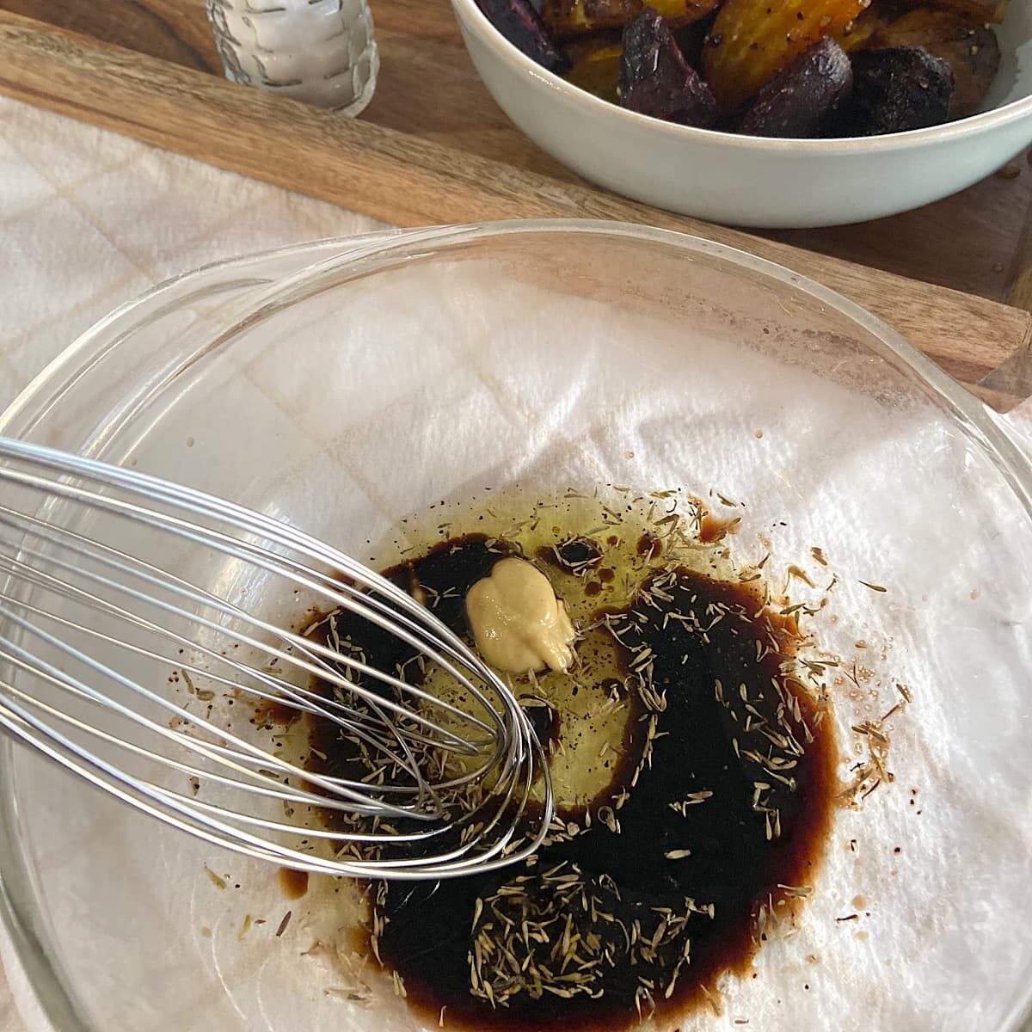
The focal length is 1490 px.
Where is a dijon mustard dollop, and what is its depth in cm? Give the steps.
Pixel: (519, 619)
Edge pixels: (488, 574), (554, 669)
Size in pixels = √((554 − 488)² + (669 − 574)²) = 116 px
Actual size ≈ 2.7 cm
Depth = focal length × actual size ÷ size in pixels = 1490 × 2.7 ÷ 116 = 34.7 cm
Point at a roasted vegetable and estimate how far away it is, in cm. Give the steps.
Pixel: (951, 48)
Edge pixels: (899, 17), (992, 82)
Size in pixels = √((992 − 899)² + (82 − 17)²) = 113 px
Actual size ≈ 2.8 cm
Depth = focal length × actual size ÷ size in pixels = 1490 × 2.8 ÷ 113 = 36.9 cm
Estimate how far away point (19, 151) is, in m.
0.416
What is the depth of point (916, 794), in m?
0.348
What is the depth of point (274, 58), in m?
0.389
